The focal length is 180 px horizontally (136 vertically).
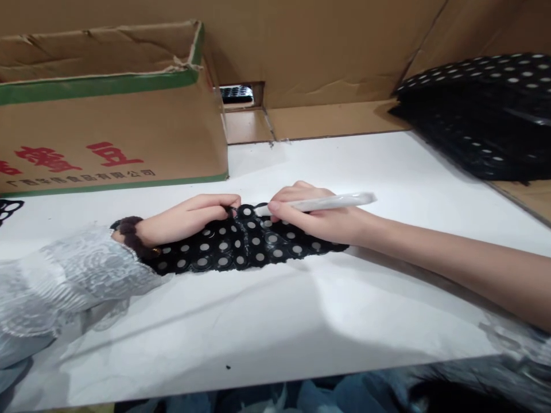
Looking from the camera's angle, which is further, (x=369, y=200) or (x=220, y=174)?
(x=220, y=174)

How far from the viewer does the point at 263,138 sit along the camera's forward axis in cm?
36.6

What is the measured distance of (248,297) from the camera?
0.559 feet

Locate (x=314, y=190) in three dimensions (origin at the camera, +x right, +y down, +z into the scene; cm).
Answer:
(3.6, -2.0, 17.4)

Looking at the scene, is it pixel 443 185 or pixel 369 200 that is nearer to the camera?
pixel 369 200

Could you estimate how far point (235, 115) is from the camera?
426mm

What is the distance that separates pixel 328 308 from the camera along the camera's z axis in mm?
167

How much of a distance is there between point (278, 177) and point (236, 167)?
79mm

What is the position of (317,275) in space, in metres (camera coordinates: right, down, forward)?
(0.043, 0.095, 0.187)

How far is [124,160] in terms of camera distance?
21.3cm

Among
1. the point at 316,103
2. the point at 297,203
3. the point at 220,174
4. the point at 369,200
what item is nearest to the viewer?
the point at 369,200

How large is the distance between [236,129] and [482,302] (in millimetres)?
477

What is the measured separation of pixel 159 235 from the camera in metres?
0.162

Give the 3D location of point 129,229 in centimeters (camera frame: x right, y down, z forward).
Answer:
(-13.3, 2.8, 15.3)

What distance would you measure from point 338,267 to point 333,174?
0.188m

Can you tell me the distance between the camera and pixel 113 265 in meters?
0.145

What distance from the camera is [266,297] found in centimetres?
17.1

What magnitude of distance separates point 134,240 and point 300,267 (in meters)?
0.165

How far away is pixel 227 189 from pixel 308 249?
0.161 metres

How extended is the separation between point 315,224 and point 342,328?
0.395ft

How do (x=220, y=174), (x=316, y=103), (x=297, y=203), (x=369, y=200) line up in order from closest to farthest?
(x=369, y=200), (x=297, y=203), (x=220, y=174), (x=316, y=103)

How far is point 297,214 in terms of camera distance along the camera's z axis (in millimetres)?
170
